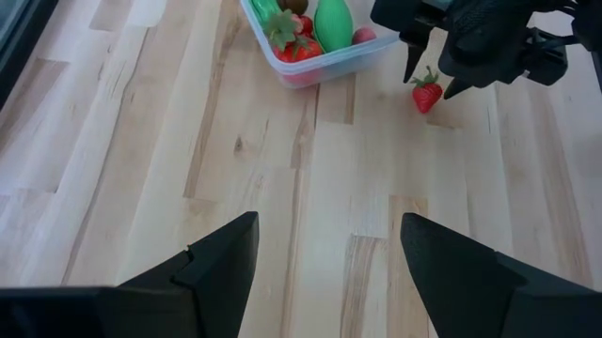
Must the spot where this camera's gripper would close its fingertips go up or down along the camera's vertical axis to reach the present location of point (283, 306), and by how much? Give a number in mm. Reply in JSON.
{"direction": "down", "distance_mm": 108}

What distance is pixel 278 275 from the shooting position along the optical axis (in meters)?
0.299

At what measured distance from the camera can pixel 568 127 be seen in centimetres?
37.3

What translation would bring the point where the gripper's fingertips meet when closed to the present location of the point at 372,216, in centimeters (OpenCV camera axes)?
(6.3, 2.7, 21.5)

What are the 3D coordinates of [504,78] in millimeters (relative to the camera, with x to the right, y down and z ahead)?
(172, -82, 259)

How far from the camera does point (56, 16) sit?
39.5 centimetres

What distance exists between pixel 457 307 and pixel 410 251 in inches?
1.01

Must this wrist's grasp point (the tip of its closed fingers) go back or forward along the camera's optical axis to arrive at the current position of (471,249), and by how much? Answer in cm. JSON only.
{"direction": "back", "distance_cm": 3.4}

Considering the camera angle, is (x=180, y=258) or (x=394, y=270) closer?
(x=180, y=258)

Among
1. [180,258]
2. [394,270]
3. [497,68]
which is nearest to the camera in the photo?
[180,258]

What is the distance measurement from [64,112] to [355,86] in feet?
1.129

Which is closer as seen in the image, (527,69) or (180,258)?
(180,258)

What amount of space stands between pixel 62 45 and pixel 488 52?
1.561ft

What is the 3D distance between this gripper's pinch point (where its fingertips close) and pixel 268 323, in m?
0.217

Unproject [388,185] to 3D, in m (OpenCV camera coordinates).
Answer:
(0.094, 0.013, 0.338)

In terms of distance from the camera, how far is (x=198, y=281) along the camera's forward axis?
60 mm

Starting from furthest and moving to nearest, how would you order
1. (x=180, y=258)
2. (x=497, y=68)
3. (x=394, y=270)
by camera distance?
(x=394, y=270) > (x=497, y=68) > (x=180, y=258)

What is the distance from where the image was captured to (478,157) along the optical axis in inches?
13.94

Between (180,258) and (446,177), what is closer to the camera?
(180,258)

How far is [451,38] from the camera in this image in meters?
0.247

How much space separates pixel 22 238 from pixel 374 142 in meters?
0.379

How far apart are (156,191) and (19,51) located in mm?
255

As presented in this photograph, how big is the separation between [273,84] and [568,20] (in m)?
0.435

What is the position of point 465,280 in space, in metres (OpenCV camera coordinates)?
(0.038, 0.025, 0.071)

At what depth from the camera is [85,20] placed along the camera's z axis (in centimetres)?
39.6

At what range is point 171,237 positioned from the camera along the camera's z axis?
306 millimetres

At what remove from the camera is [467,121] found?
371 millimetres
